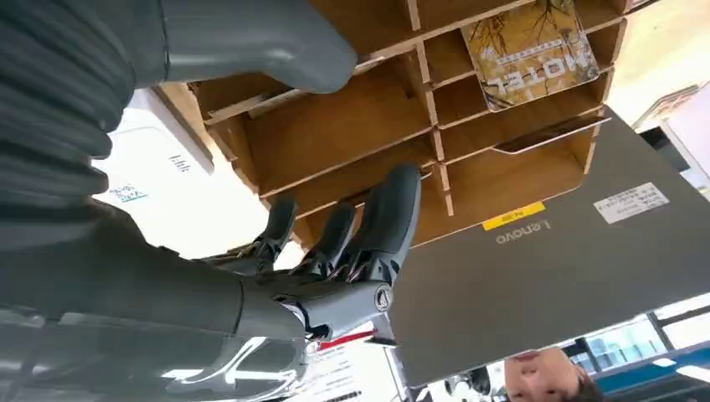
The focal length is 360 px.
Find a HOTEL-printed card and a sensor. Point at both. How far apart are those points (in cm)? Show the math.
HOTEL-printed card: at (531, 50), depth ≈ 17.6 cm
Sensor: at (180, 172), depth ≈ 28.3 cm
Gap across the image ≈ 22.9 cm
Depth gap = 28.3 − 17.6 = 10.7 cm
Straight-line distance = √(gap across the image² + depth gap²) = √(22.9² + 10.7²) = 25.3 cm
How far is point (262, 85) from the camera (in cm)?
16.5
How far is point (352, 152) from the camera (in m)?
0.201
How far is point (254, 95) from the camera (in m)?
0.164
